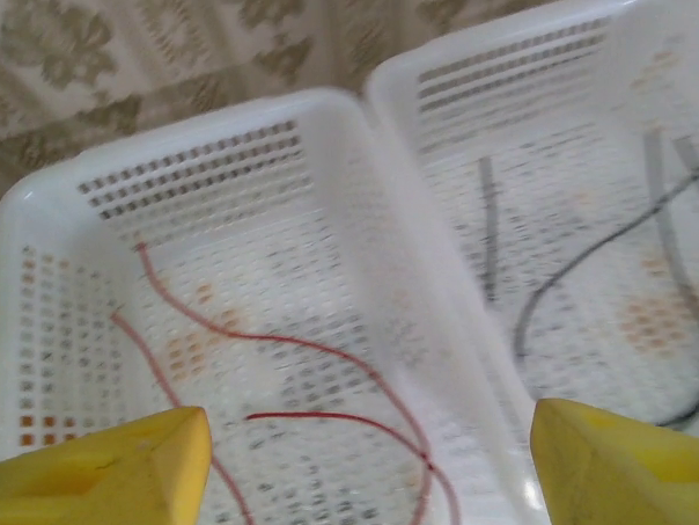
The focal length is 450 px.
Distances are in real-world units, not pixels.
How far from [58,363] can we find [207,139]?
180mm

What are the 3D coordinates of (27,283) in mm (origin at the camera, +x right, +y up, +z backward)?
(-209, -13, -295)

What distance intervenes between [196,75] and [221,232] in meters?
0.13

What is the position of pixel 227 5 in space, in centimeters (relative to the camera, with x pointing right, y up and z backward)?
(-8.5, 17.9, -31.2)

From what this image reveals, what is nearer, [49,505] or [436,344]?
[49,505]

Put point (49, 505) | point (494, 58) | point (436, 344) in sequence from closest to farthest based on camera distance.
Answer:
point (49, 505)
point (436, 344)
point (494, 58)

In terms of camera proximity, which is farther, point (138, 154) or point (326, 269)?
point (326, 269)

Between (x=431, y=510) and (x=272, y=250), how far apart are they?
0.23m

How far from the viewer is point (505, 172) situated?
40.2cm

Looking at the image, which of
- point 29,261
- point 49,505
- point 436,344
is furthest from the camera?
point 29,261

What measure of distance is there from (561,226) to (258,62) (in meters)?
0.28

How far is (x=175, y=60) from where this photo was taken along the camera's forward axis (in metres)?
0.33

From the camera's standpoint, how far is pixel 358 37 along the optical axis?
0.37 m

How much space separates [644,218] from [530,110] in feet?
0.45

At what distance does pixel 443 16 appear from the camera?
1.251 ft

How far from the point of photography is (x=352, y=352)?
345 mm

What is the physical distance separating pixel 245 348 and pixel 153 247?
0.12 m

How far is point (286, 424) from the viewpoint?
328 mm

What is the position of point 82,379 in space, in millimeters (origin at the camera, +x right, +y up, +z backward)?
(-181, -79, -308)

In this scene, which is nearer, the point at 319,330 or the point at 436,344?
the point at 436,344

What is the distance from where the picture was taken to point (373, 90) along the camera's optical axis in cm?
32.5

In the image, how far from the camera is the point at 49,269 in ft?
1.04

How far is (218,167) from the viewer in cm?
35.0
